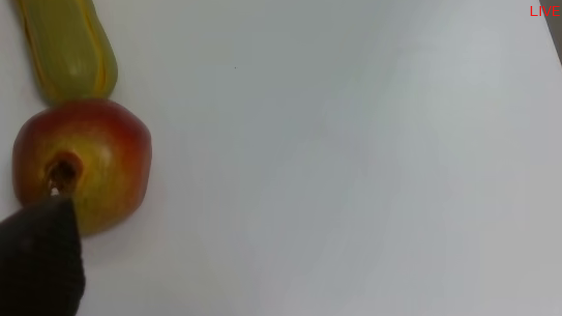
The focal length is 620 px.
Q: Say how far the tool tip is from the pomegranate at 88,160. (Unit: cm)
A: 25.1 cm.
